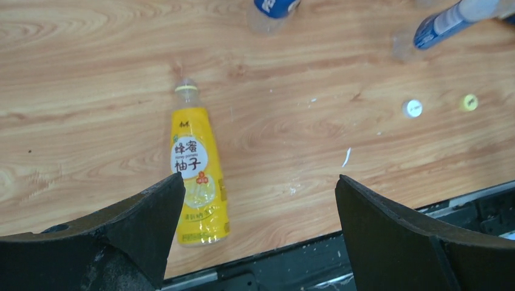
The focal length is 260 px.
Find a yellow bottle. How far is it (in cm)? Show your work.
Position in the image: (203, 227)
Endpoints: (190, 79), (204, 244)
Apparent size = √((204 - 190)² + (244 - 79)²) = 166 px
Actual size ≈ 21.7 cm
Depth = focal length × actual size / apparent size = 260 × 21.7 / 166 = 34.0 cm
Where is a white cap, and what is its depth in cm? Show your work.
Position in the image: (412, 106)
Endpoints: (402, 108), (422, 108)
Apparent size = 422 - 402 = 20 px
Actual size ≈ 3.4 cm
Depth = focal length × actual size / apparent size = 260 × 3.4 / 20 = 44.2 cm
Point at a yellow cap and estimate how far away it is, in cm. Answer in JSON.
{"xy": [469, 103], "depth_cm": 46.2}
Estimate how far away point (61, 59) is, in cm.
35.2
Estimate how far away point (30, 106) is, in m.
0.34
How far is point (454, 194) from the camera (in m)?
0.46
